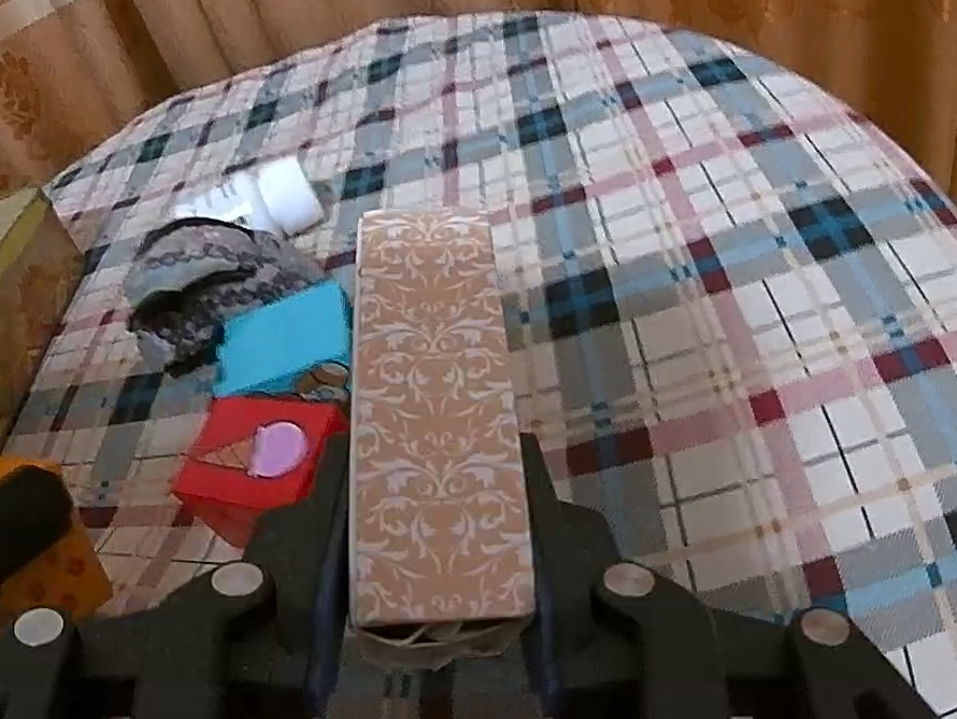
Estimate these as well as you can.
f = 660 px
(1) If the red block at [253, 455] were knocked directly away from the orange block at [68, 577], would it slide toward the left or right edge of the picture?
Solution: Right.
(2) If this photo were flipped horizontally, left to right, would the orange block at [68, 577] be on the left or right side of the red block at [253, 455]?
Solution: Right.
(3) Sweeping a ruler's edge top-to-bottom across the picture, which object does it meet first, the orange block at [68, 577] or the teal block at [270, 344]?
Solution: The teal block.
